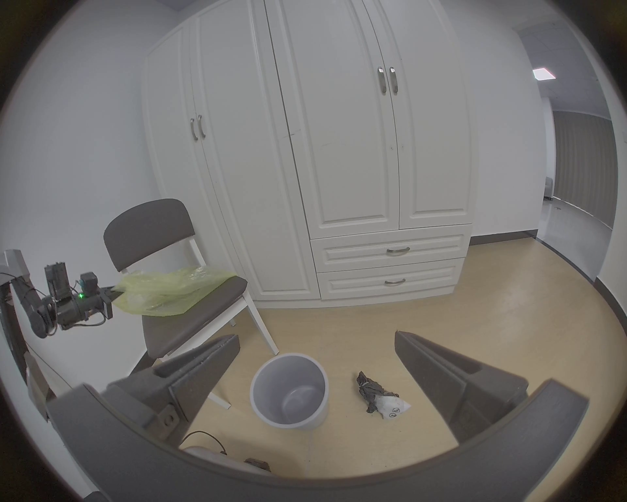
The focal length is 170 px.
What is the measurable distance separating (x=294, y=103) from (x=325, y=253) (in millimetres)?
636

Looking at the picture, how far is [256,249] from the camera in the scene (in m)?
0.82

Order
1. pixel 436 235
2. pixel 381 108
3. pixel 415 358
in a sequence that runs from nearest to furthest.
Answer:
pixel 415 358 < pixel 381 108 < pixel 436 235

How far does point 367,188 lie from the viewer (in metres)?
0.63

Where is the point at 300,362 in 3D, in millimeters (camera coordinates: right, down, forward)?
(-41, 358, 490)

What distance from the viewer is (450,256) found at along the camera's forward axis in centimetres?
71.7

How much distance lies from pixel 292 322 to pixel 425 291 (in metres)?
0.77

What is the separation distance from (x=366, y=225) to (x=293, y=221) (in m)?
0.31

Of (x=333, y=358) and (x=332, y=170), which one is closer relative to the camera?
(x=332, y=170)

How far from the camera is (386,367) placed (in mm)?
587

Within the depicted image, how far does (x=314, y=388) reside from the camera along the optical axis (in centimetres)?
55.2

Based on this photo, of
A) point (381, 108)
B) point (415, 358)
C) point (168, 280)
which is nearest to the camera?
point (415, 358)

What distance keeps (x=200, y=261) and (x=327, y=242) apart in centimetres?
61.9

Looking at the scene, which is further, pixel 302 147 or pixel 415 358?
pixel 302 147

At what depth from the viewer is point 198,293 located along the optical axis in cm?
47.7

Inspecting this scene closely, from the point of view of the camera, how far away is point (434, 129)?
48.0 cm

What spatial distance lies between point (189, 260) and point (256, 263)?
0.47 meters

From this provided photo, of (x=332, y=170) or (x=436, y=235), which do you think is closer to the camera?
(x=332, y=170)

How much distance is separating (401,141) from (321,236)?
1.676 feet

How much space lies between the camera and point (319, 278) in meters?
0.86

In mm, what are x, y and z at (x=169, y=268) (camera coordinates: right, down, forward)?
(-985, 118, 943)

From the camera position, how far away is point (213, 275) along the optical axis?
0.55m

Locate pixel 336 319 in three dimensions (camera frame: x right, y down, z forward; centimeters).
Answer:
(12.6, 36.6, 88.2)
